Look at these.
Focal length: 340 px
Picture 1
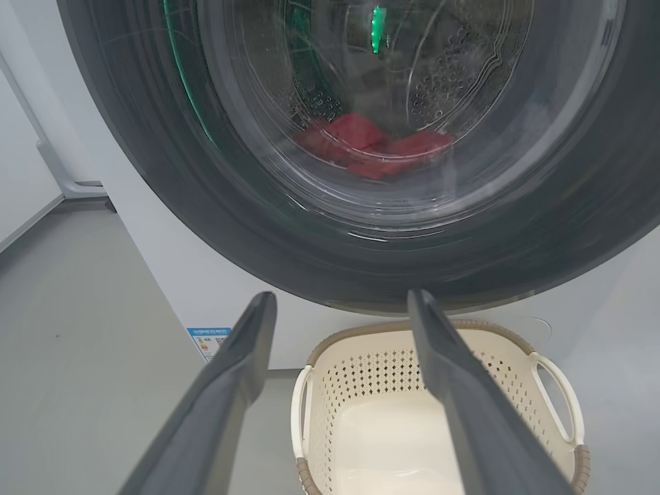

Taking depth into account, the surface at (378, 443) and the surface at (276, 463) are 134 millimetres apart.
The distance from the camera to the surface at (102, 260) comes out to 645 millimetres.
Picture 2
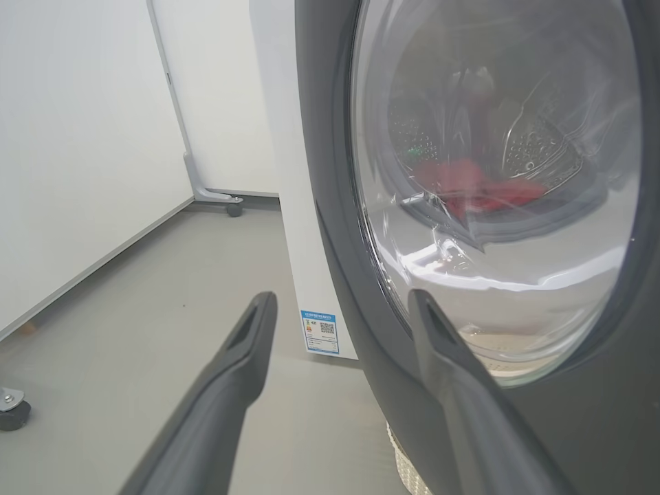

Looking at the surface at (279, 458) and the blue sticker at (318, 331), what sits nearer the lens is the surface at (279, 458).
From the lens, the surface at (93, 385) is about 512 millimetres away.
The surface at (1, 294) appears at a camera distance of 603 millimetres.
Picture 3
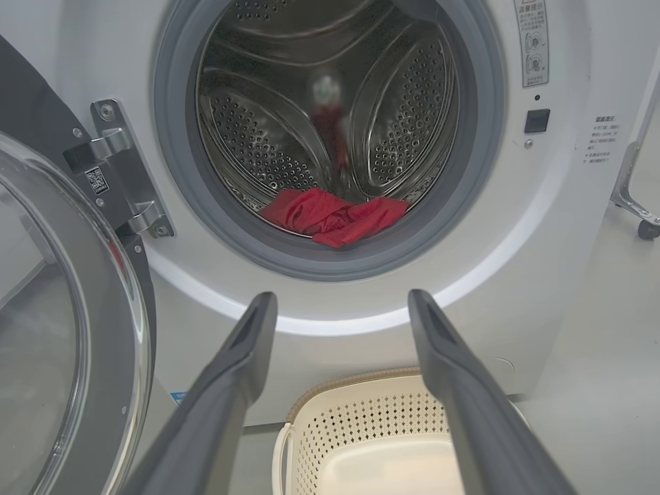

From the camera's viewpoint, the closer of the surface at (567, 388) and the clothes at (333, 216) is the clothes at (333, 216).
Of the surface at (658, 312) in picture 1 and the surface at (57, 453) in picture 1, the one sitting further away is the surface at (658, 312) in picture 1.
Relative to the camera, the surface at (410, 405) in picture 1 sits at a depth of 468 millimetres.
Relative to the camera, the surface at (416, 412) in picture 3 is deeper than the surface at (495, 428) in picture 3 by 437 millimetres.
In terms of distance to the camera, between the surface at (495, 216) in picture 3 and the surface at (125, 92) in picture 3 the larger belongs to the surface at (495, 216) in picture 3.
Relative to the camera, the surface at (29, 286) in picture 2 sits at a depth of 641 millimetres.
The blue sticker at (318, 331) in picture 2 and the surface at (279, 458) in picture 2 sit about 199 millimetres from each other.
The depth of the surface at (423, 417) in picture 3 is 496 millimetres.
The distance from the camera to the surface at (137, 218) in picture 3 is 324 millimetres.
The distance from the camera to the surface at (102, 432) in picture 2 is 458 millimetres.
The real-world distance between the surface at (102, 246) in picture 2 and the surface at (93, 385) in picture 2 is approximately 388 millimetres.
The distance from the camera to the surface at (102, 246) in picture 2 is 787 millimetres.
